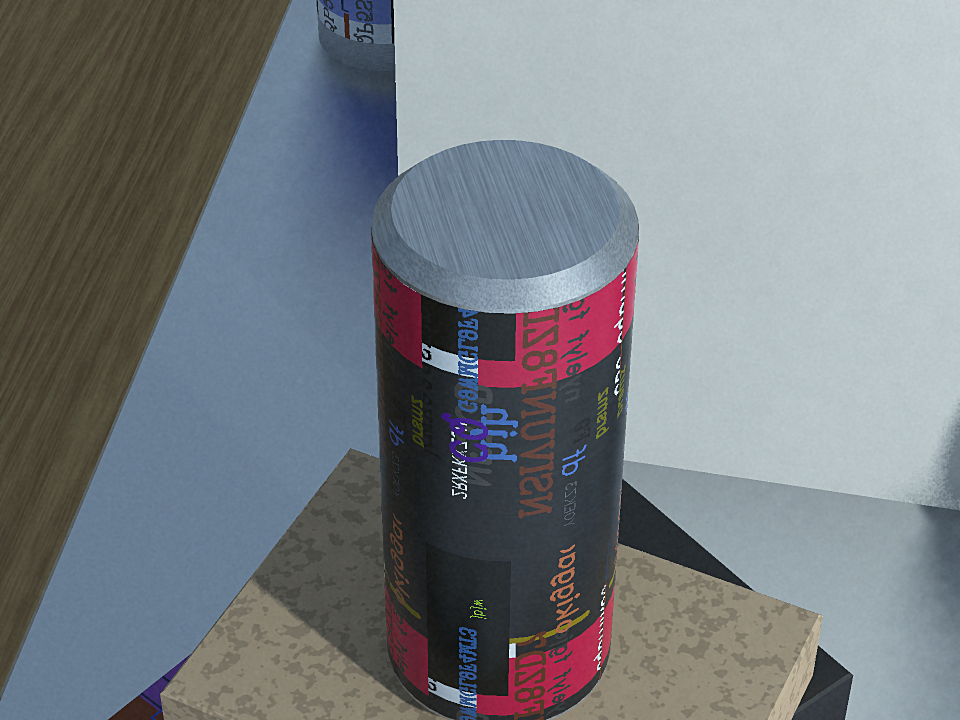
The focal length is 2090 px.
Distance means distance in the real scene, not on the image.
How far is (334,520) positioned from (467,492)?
0.364 feet

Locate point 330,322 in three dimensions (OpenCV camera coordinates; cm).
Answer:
(-6.0, -1.5, 84.6)

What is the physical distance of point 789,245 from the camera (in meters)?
0.705

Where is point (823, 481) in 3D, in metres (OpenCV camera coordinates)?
(0.127, 0.045, 0.773)

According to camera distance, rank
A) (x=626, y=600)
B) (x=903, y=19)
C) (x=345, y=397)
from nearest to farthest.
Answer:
(x=626, y=600)
(x=903, y=19)
(x=345, y=397)

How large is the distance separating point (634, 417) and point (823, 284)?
96 mm

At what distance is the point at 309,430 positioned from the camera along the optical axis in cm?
79.9

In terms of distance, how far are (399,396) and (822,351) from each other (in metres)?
0.337

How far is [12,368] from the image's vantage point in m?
2.074

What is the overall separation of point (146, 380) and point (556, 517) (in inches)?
16.19

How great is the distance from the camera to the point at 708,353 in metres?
0.744

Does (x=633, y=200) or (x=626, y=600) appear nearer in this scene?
(x=626, y=600)

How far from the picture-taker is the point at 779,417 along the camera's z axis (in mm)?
757

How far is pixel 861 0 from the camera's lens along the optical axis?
639 mm

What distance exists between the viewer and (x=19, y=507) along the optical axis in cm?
193.1

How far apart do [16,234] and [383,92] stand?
1.343 metres

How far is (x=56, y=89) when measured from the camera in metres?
2.436

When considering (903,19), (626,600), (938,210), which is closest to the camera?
(626,600)

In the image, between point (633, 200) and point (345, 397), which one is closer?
point (633, 200)

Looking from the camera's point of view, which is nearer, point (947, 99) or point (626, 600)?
point (626, 600)

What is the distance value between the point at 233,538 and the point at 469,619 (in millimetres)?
314

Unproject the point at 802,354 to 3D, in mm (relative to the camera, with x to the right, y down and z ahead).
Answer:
(113, -2, 735)

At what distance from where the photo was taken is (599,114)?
2.252ft
